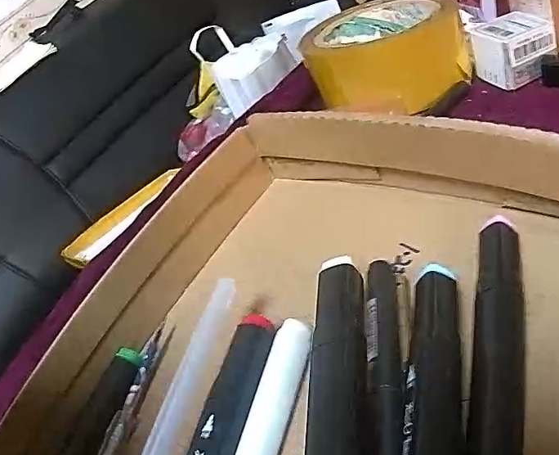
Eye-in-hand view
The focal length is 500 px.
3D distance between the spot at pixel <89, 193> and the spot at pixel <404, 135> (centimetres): 96
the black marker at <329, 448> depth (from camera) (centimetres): 12
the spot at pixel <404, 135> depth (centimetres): 21
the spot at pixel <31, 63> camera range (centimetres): 103
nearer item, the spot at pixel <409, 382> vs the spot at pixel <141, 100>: spot at pixel <409, 382>
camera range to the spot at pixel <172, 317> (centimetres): 23
